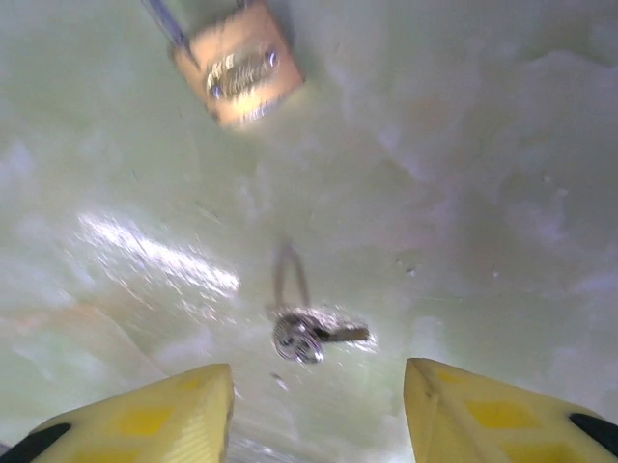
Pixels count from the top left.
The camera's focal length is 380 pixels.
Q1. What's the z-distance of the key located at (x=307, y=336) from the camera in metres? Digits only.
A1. 0.14

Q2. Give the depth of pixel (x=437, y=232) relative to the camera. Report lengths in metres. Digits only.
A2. 0.13

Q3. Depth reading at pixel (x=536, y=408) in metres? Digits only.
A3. 0.07

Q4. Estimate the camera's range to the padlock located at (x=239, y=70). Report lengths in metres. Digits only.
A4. 0.10

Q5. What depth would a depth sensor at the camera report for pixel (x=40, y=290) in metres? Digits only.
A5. 0.14

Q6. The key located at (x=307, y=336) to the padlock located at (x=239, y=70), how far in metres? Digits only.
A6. 0.09

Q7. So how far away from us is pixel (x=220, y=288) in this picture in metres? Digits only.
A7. 0.13

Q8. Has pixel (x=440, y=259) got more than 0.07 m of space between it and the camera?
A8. Yes

